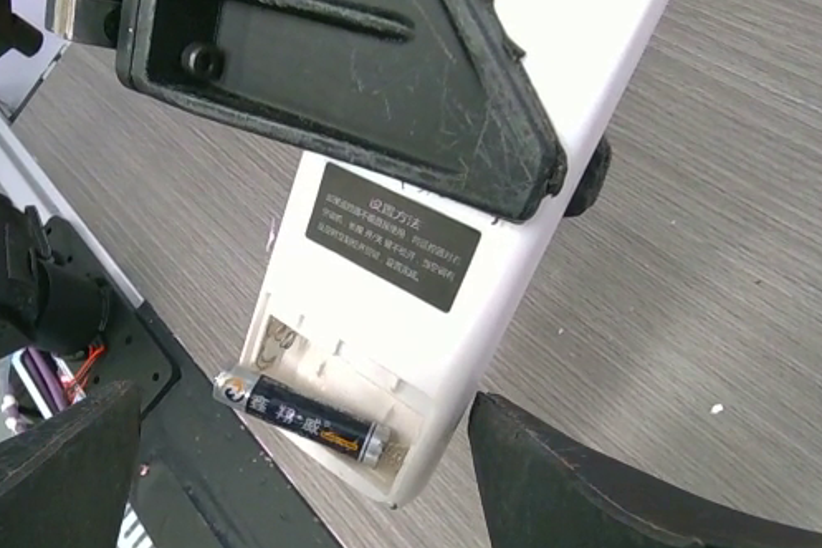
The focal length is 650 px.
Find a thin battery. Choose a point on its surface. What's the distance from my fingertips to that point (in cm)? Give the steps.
Where the fingertips would meet: at (302, 402), depth: about 14.9 cm
Thin battery: at (255, 394), depth: about 14.9 cm
Forward = object depth - fingertip depth = 14.9 - 14.9 = 0.0 cm
Right of the fingertips: about -1.1 cm
Down from the fingertips: about -0.2 cm
Straight-line distance = sqrt(forward^2 + right^2 + down^2) = sqrt(0.0^2 + (-1.1)^2 + (-0.2)^2) = 1.1 cm
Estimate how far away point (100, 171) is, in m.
0.533
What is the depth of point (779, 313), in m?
0.298
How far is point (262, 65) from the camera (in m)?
0.122
